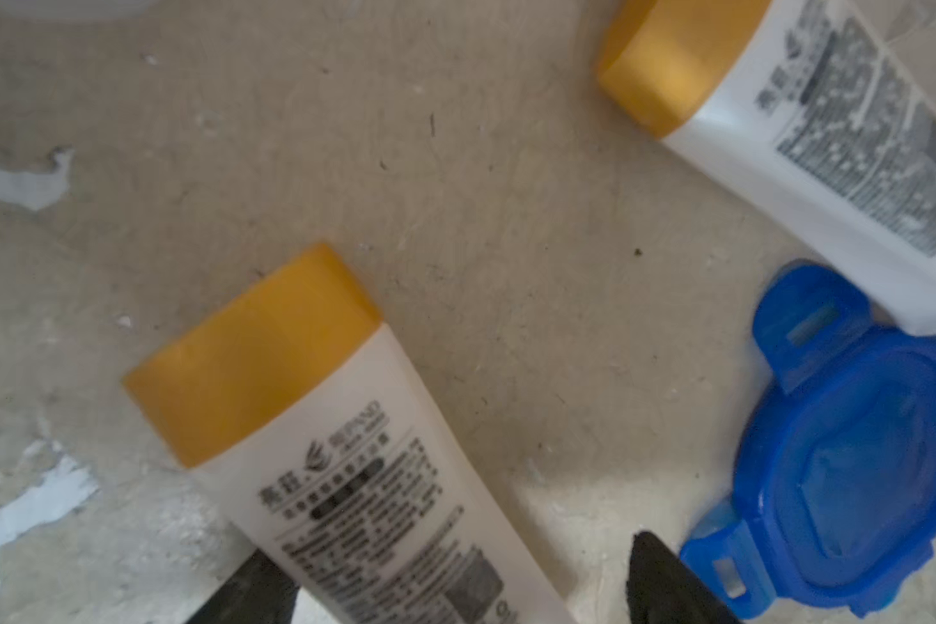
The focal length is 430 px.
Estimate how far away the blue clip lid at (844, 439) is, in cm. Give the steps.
Physical size ≈ 8.1 cm
Opposite edges: (787, 597), (885, 327)
Apparent size = √((885 - 787)² + (597 - 327)²) = 287 px
Distance from the camera = focal length · physical size / apparent size = 430 · 8.1 / 287 = 12.1 cm
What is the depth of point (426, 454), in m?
0.081
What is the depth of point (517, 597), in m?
0.089
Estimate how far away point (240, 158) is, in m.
0.084
